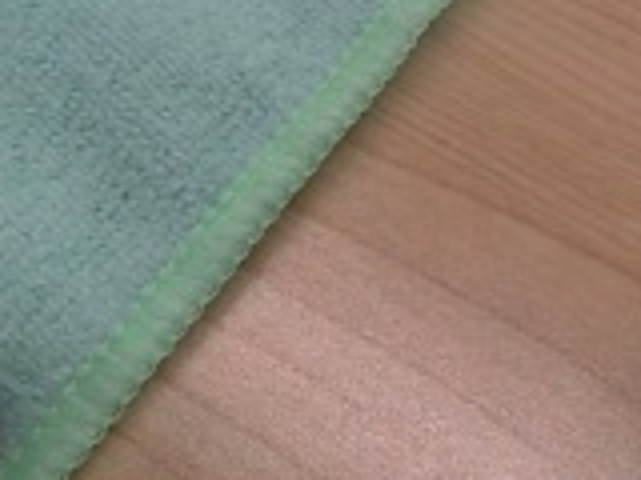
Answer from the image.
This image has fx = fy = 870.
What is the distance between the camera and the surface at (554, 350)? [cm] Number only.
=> 10.4
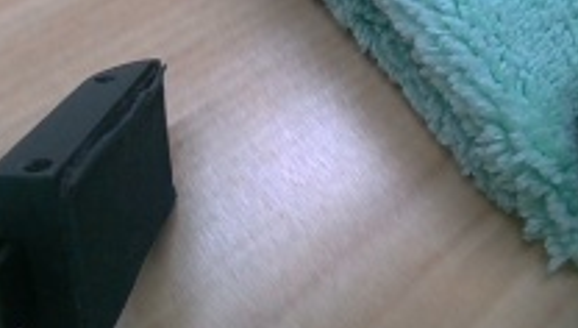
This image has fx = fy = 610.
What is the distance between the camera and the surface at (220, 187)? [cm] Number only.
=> 10.7
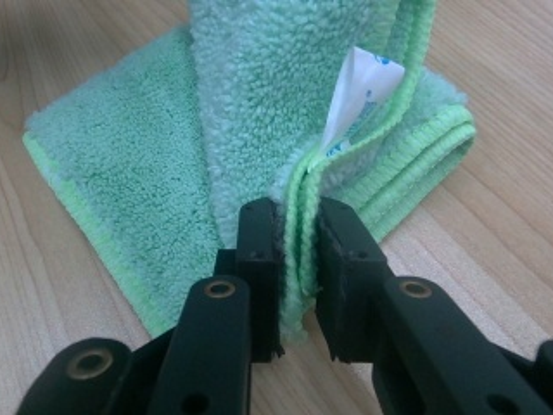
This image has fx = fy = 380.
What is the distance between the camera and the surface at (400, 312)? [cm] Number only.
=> 6.3
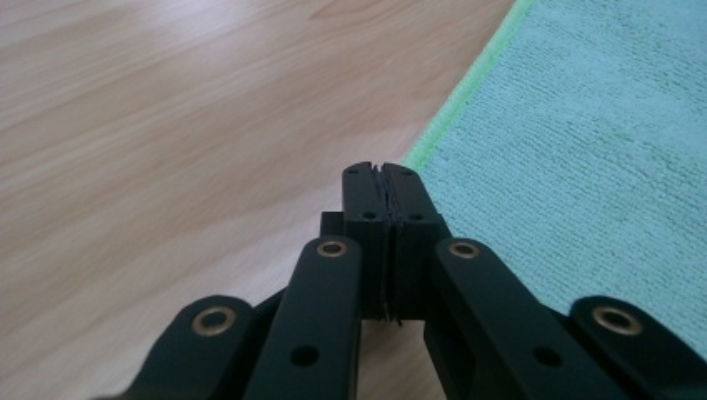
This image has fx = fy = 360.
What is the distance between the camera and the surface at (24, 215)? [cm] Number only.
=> 10.7
